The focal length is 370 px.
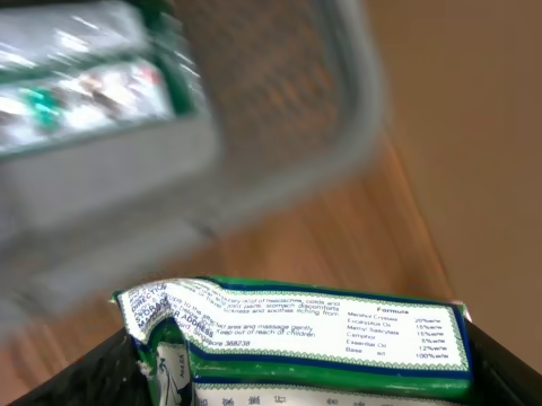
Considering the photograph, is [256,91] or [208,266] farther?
[208,266]

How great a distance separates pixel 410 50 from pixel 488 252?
364 mm

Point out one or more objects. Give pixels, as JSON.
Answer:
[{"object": "green-and-white packet", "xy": [312, 333]}]

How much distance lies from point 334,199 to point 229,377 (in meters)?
0.543

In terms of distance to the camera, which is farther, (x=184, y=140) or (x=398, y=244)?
(x=398, y=244)

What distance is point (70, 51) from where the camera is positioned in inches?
15.74

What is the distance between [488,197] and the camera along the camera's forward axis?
1.821 ft

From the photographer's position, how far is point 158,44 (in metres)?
0.439

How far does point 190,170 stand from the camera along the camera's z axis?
0.451 m

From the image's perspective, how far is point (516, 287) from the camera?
0.591 metres

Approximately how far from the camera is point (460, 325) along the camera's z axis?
70 millimetres

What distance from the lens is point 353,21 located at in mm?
279

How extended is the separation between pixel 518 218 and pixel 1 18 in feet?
2.257

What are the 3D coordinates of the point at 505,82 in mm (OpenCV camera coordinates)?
(308, -158, 454)

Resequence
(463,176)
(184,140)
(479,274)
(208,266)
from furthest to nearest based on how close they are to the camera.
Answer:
(479,274)
(463,176)
(208,266)
(184,140)

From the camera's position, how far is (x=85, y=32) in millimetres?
406

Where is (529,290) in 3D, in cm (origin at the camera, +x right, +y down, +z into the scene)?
(43.0, 14.6, 57.2)

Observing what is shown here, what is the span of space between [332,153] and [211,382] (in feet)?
0.739
